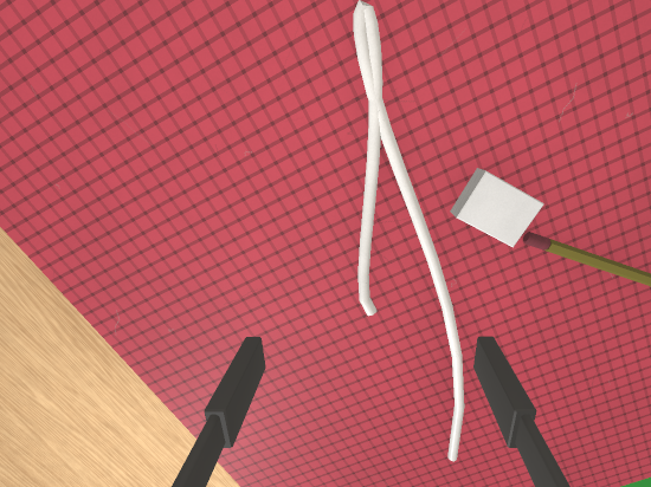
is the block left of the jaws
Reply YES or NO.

NO

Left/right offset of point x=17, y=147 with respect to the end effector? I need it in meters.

0.176 left

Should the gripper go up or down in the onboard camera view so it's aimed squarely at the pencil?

up

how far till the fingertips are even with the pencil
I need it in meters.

0.055

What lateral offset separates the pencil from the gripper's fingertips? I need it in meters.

0.139 right

